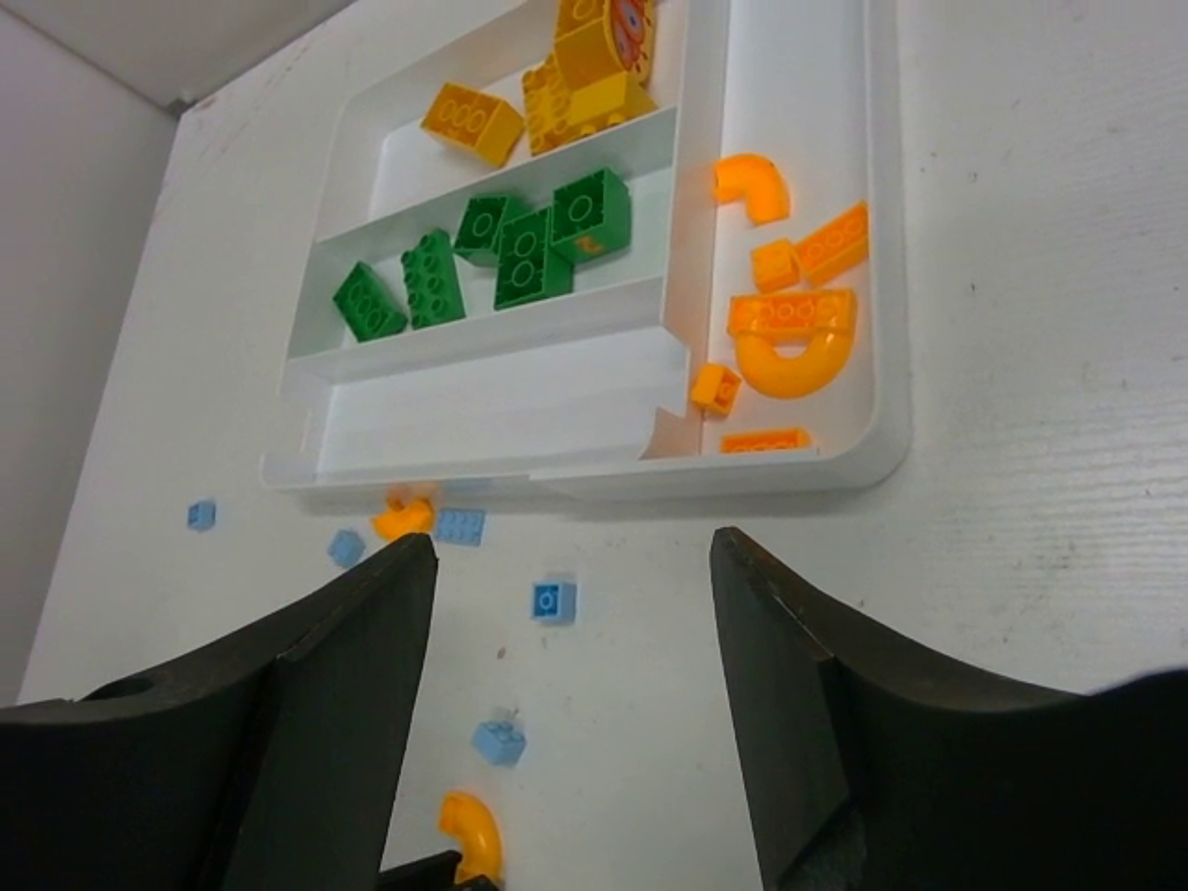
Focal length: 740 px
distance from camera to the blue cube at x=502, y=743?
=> approx. 29.9 centimetres
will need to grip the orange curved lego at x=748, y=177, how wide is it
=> approx. 3.1 centimetres
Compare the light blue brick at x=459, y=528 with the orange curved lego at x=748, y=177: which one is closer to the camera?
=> the orange curved lego
